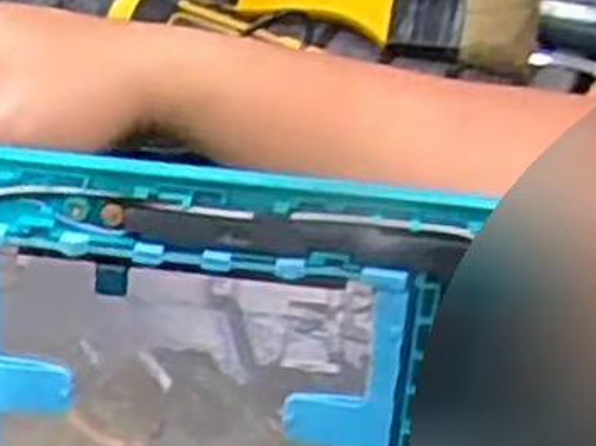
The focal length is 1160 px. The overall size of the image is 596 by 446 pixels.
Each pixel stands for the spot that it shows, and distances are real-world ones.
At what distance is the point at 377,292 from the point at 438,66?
38.8 centimetres

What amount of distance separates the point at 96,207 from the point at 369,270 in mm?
60

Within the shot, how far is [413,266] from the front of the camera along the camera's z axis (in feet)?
0.812

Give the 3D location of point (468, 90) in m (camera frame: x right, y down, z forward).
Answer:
(0.072, -0.056, 0.491)

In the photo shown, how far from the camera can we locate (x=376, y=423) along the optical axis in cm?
25.7

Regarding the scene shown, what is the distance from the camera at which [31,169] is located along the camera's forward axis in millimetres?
246

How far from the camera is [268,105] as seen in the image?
1.568 ft

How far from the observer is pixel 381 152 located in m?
0.485

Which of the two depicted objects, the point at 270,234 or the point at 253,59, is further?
the point at 253,59

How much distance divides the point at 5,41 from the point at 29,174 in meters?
0.230

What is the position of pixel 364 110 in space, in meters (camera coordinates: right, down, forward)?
(0.028, -0.047, 0.482)

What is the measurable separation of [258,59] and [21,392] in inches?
9.76

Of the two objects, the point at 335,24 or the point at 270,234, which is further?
the point at 335,24

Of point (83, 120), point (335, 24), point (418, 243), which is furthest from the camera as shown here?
point (335, 24)

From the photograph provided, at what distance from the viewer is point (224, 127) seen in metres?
0.479

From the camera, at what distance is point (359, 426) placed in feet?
0.846

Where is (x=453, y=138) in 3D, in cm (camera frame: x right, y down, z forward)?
(6.5, -3.5, 48.6)

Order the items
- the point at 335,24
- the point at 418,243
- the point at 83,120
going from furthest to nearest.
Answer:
the point at 335,24, the point at 83,120, the point at 418,243

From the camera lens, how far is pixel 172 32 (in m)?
0.479

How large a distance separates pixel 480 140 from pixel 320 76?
2.84 inches

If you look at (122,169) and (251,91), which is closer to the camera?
(122,169)

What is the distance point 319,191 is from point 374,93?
242mm

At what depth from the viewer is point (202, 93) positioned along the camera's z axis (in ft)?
1.551
